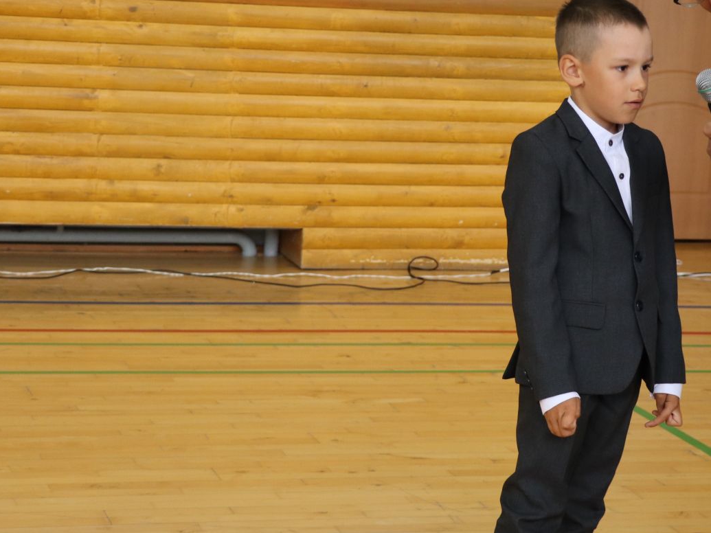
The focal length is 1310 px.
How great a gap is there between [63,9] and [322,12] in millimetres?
1217

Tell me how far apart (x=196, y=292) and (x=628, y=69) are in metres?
3.94

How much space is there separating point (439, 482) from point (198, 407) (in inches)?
38.7

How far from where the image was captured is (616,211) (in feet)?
7.62

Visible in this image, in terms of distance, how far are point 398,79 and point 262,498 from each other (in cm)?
358

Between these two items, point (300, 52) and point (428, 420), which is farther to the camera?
point (300, 52)

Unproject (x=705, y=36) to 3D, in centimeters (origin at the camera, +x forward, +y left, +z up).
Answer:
(739, -200, 132)

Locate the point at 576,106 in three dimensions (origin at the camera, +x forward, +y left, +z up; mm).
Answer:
(2344, -398, 288)

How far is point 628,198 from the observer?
2.36m

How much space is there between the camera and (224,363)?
476 centimetres

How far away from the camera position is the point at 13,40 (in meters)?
6.30

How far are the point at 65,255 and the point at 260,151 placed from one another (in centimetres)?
114

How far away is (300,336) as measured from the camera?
17.0ft

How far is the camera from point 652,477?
144 inches

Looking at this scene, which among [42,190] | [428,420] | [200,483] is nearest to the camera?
[200,483]

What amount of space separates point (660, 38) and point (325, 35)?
2.10 meters

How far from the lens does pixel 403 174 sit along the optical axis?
6644mm

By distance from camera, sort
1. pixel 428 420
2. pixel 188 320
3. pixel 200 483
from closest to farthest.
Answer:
pixel 200 483
pixel 428 420
pixel 188 320

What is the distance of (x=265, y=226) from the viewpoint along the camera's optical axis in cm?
659

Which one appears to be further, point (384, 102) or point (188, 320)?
point (384, 102)

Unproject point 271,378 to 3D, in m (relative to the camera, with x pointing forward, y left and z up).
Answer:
(4.58, 0.29, -0.39)

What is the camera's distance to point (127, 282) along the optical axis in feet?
20.3

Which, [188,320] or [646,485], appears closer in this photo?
[646,485]
